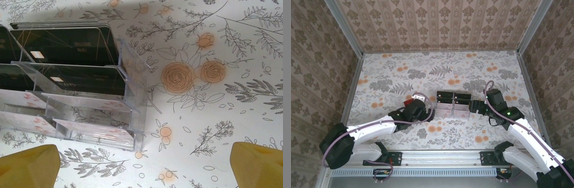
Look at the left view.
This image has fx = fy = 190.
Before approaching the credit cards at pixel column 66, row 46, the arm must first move 2.5 in left and 1.2 in up.
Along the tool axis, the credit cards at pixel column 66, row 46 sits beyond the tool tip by 3.4 in.
